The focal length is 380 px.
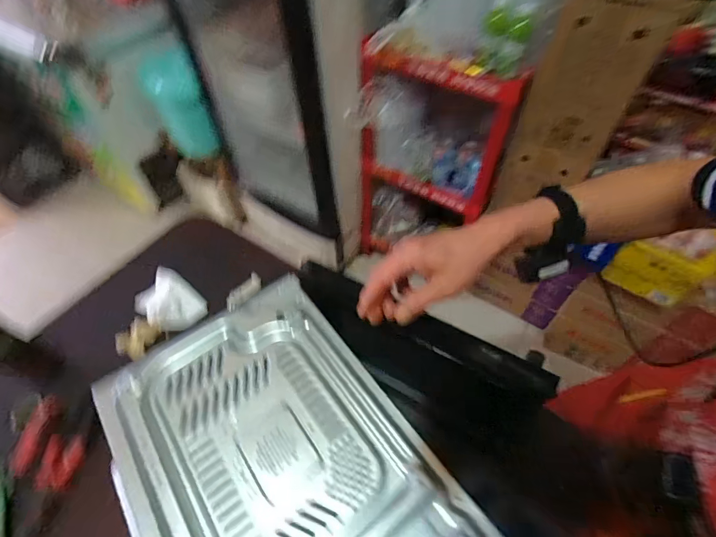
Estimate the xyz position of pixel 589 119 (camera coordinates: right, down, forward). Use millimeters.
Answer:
(574, -369, 933)

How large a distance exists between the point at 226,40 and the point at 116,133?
716 mm

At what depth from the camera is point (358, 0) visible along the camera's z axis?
45.19 inches

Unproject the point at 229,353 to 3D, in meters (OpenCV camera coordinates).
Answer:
(-0.149, 0.099, 0.437)

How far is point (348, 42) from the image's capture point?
131.4 centimetres

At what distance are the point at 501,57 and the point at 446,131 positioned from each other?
0.26 metres

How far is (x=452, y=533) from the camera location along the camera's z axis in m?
0.33

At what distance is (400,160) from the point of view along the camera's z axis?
1.24 meters

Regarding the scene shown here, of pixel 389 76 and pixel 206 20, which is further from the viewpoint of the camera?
pixel 206 20

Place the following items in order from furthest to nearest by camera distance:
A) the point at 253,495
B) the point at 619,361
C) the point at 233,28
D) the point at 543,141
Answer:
the point at 619,361, the point at 233,28, the point at 543,141, the point at 253,495

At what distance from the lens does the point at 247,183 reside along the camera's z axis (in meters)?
1.58

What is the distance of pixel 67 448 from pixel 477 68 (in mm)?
1164

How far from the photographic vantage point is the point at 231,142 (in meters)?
1.50

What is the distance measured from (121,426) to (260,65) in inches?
49.74

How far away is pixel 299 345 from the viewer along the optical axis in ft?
1.45

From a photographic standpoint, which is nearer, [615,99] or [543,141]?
[615,99]

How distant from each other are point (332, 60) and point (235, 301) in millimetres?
1046

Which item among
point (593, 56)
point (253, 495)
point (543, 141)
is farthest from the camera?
point (543, 141)

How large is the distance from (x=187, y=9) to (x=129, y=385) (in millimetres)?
1281

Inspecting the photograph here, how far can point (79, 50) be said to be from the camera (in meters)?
1.43

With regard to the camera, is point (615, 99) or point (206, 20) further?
point (206, 20)

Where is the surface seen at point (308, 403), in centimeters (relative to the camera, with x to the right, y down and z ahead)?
(-5.2, 14.2, 39.6)

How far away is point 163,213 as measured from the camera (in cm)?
183.4
